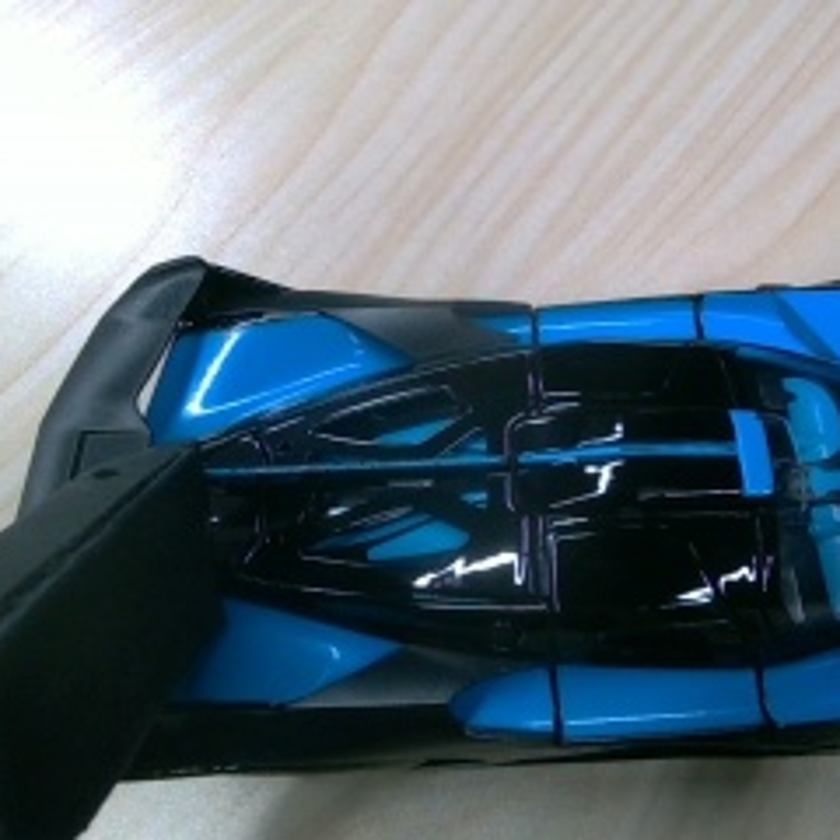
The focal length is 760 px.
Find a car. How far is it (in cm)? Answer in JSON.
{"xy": [582, 516], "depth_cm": 9.1}
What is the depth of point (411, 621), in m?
0.09
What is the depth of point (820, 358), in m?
0.11
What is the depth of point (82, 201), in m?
0.16
